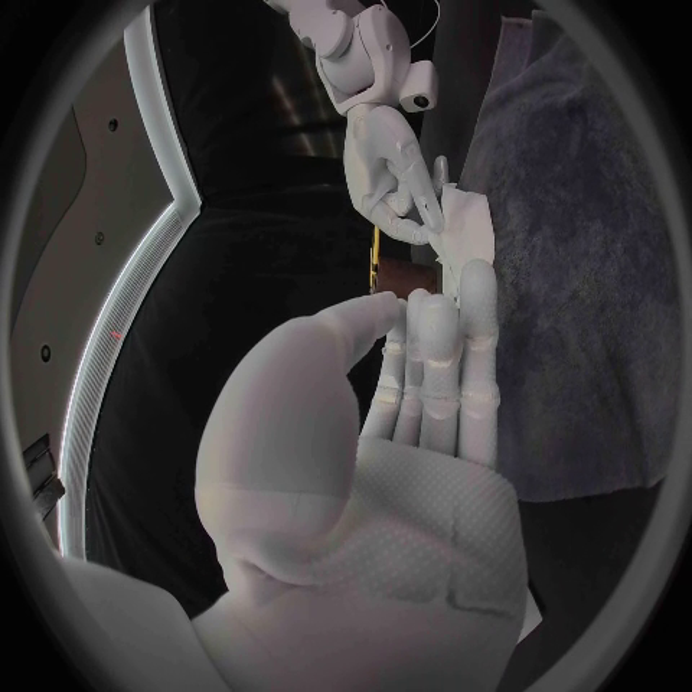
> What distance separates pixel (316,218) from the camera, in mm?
About 1117 mm
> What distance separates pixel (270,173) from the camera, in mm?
About 997 mm
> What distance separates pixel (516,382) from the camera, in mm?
About 125 mm
